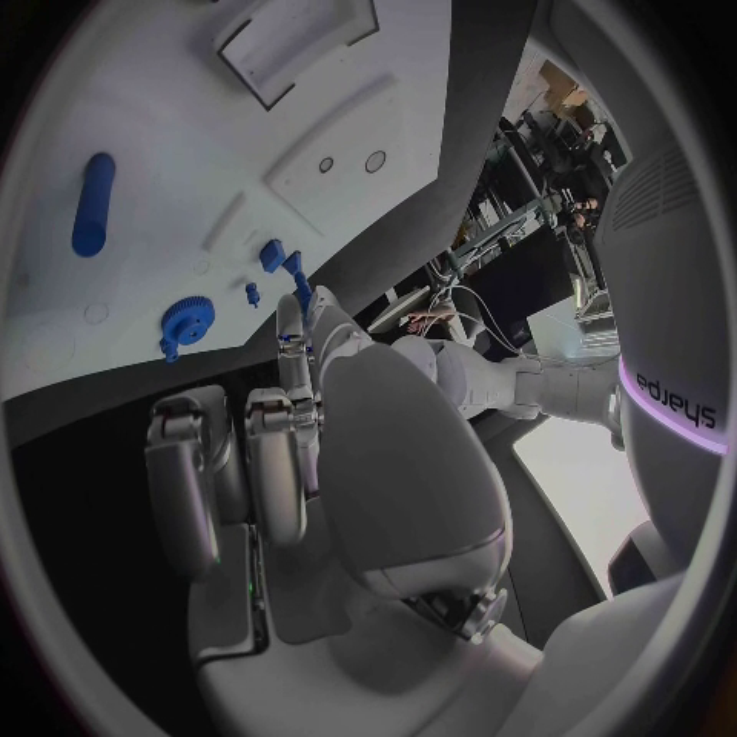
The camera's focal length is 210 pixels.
sensor-to-pixel (261, 323) distance: 32.1 centimetres.
pixel (528, 275) depth (from camera): 96.1 centimetres.
Euclidean pixel (261, 323)–pixel (211, 218): 21.9 centimetres.
distance from camera to pixel (212, 292): 17.8 centimetres.
distance between pixel (304, 143) and pixel (513, 221): 124.7 centimetres.
